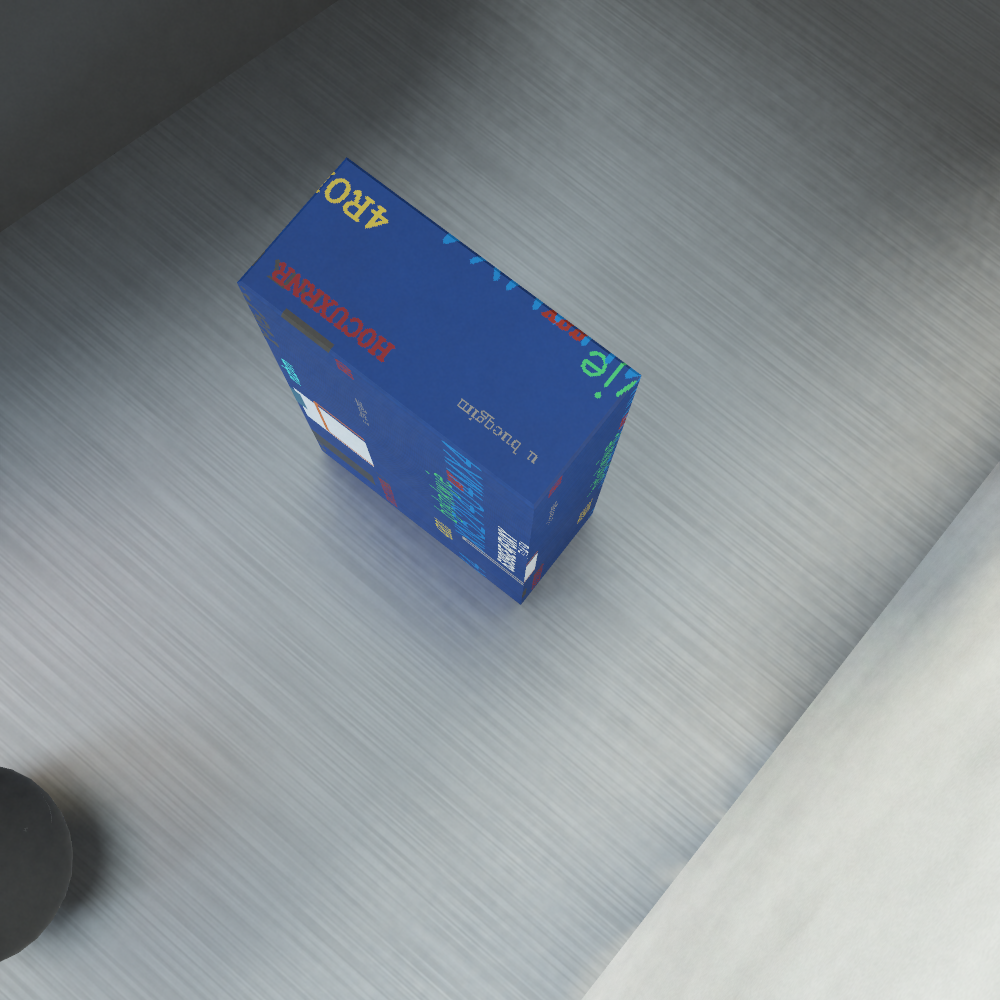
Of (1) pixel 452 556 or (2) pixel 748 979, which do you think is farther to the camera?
(1) pixel 452 556

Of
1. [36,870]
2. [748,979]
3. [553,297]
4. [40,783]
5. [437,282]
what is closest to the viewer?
[748,979]

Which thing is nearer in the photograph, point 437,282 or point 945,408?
point 437,282

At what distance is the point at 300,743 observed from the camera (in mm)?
438

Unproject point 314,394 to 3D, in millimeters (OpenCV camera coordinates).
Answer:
(-50, -29, 366)

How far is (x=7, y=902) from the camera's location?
0.38m

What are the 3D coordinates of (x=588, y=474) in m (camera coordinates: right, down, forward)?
(0.023, -0.007, 0.349)

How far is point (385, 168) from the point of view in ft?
1.57

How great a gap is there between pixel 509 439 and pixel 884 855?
0.12 metres

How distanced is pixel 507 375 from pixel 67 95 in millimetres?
220

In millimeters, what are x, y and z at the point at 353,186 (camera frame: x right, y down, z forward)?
(-34, -72, 310)

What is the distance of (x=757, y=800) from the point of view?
1.313 ft

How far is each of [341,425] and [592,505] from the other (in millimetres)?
91

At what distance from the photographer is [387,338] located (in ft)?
0.99

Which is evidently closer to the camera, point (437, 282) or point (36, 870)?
point (437, 282)

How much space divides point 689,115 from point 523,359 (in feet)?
0.72

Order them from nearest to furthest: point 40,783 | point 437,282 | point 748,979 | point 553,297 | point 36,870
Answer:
point 748,979 → point 437,282 → point 36,870 → point 40,783 → point 553,297

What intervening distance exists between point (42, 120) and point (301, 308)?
18.7 centimetres

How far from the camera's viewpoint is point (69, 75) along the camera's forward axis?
0.43 meters

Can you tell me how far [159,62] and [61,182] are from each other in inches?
2.23

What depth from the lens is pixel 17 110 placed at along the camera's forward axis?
1.397 feet

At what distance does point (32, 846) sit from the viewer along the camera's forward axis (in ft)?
1.27

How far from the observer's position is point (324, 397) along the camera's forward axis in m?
0.36
